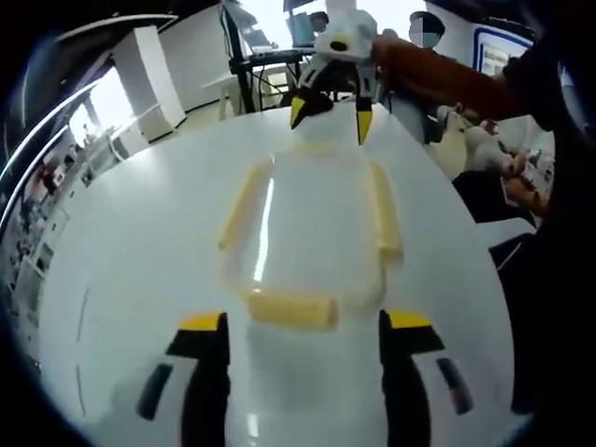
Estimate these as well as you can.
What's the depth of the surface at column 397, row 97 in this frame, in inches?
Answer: It's about 30.1 in away.
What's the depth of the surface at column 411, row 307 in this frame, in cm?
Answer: About 12.7 cm from the camera.
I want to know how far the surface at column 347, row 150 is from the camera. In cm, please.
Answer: 26.5 cm from the camera.
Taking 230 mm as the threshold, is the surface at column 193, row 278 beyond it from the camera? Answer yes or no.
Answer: no
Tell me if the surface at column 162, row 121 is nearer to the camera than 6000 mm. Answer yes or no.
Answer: yes
